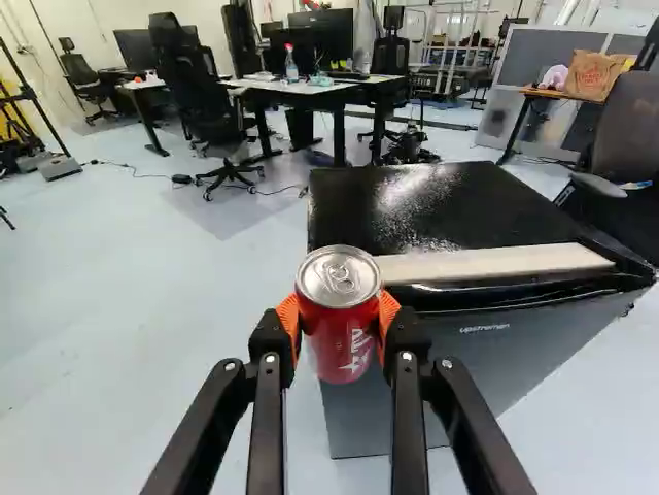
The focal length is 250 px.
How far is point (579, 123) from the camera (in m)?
2.50
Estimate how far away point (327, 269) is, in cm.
16.9
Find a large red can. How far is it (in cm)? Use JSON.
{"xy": [337, 281], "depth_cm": 16.2}
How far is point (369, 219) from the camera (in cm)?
43.1
